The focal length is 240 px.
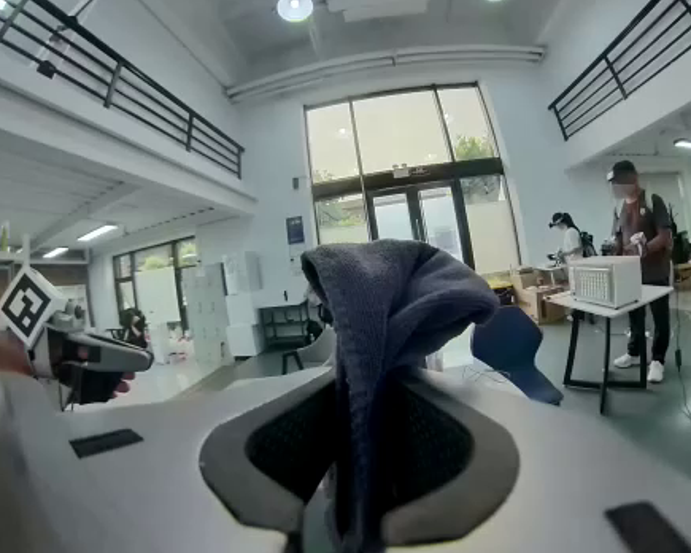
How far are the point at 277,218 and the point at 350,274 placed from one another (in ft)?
13.785

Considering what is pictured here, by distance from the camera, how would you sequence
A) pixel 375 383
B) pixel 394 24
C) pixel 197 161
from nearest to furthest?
pixel 375 383
pixel 197 161
pixel 394 24

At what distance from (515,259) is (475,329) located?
328.8 cm

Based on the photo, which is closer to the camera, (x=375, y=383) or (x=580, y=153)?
(x=375, y=383)

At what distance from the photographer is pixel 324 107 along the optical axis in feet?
13.129

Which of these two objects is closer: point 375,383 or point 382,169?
point 375,383

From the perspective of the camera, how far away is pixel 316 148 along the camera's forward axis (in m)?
4.064

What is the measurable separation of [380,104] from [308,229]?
9.260 feet

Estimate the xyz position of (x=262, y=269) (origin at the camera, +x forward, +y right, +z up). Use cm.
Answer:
(407.3, -142.9, 10.6)

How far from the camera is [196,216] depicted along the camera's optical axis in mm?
4193

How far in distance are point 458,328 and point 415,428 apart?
46 millimetres

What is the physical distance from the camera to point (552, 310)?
2.780 m

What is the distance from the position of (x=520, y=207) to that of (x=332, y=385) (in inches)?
176.90

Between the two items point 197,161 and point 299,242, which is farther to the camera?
point 299,242

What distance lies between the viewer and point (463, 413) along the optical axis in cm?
6.4

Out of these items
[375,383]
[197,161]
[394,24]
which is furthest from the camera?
[394,24]

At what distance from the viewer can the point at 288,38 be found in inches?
124.85

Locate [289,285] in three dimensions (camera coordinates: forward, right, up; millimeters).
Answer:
(4007, -932, -155)

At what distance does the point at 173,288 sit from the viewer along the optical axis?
14.183 feet

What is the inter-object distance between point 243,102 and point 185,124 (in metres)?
1.933

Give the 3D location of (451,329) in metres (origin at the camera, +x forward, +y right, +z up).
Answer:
(0.101, 0.047, -0.025)

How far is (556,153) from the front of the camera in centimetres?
303.8

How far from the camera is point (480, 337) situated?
1.299 metres
